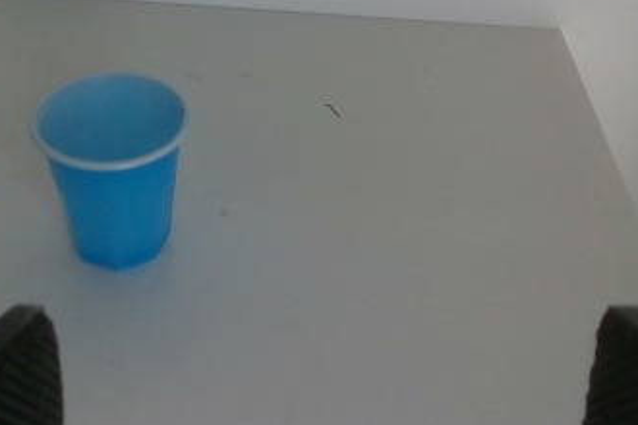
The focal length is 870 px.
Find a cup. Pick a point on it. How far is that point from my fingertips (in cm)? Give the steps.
Where the fingertips would meet: pixel (325, 371), depth ≈ 11.9 cm
Cup: pixel (111, 118), depth ≈ 42.9 cm
Ahead = object depth - fingertip depth = 42.9 - 11.9 = 31.0 cm
Right of the fingertips ≈ -8.6 cm
Down from the fingertips ≈ -4.0 cm
Total distance = √(ahead² + right² + down²) = √(31.0² + (-8.6)² + (-4.0)²) = 32.4 cm
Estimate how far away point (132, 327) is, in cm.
40.0
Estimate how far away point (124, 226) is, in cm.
40.6
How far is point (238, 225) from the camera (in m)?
0.46
